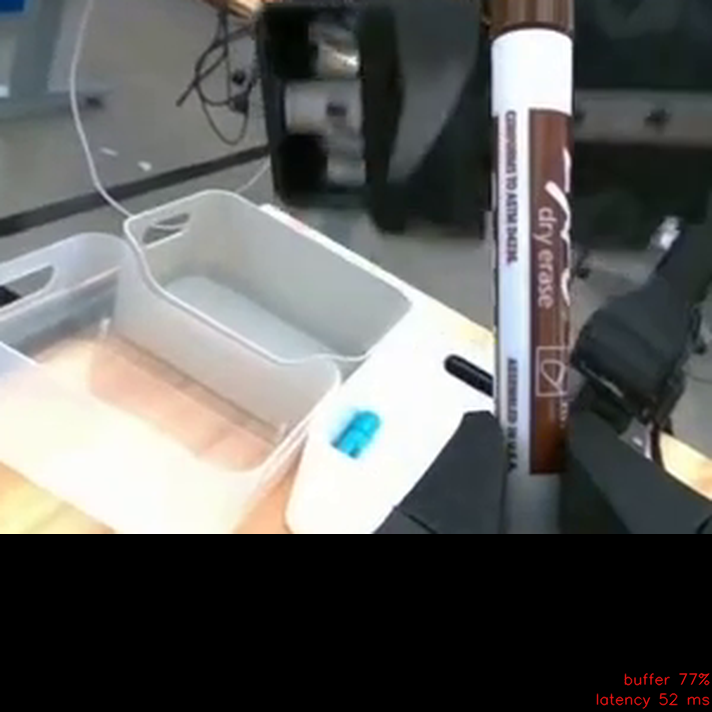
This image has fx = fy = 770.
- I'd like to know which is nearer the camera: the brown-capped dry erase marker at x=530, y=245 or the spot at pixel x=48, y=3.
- The brown-capped dry erase marker at x=530, y=245
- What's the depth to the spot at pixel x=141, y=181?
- 2.67 meters
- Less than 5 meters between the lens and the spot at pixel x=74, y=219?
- Yes
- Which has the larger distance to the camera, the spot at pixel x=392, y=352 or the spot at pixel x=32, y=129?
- The spot at pixel x=32, y=129
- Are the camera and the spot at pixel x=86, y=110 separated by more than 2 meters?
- Yes
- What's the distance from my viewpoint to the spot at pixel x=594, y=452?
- 0.09 meters
